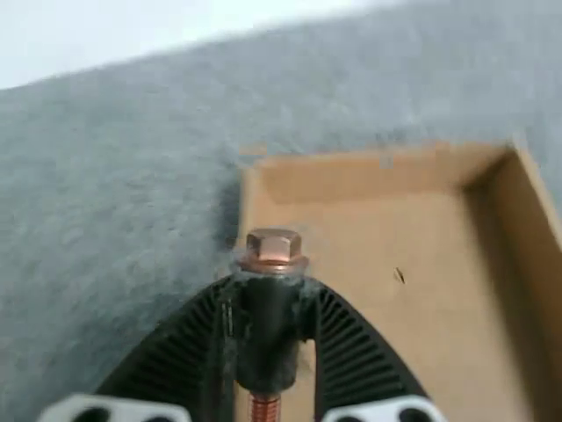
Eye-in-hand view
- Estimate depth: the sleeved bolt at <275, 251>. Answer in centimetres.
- roughly 11.4 cm
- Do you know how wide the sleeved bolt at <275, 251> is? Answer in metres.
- roughly 0.017 m
